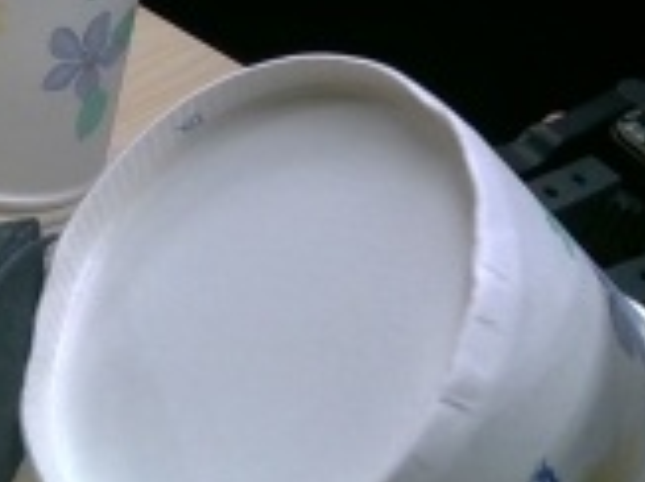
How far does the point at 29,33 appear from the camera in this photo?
0.19m

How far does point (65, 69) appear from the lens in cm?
19.9

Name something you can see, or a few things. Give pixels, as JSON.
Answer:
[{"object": "cup", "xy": [290, 333]}]

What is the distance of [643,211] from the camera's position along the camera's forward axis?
0.666 ft

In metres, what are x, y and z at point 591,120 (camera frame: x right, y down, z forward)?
(0.065, -0.029, 0.211)

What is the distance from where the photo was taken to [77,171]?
219 millimetres

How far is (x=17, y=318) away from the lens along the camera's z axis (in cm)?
8.7

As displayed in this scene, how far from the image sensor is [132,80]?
532 mm

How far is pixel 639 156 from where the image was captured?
0.20m

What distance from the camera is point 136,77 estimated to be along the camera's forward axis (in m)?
0.54

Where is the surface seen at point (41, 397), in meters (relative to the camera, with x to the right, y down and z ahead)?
(-0.029, 0.016, 0.087)
